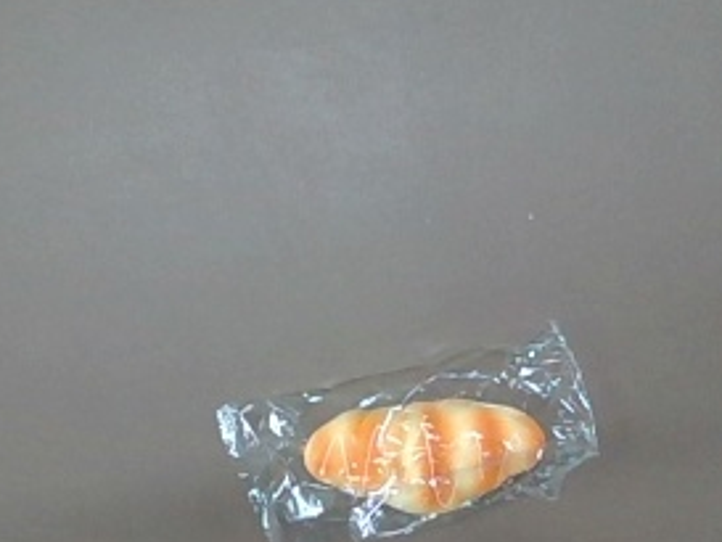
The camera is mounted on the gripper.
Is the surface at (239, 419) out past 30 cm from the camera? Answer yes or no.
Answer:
yes
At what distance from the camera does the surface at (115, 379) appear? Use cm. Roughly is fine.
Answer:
59 cm, roughly.
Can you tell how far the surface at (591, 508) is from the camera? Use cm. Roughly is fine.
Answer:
Close to 60 cm.
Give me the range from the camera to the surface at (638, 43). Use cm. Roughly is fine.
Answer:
60 cm, roughly.
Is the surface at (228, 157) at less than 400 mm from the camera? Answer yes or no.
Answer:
no
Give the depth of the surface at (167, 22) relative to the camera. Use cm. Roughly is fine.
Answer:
It's roughly 59 cm from the lens.
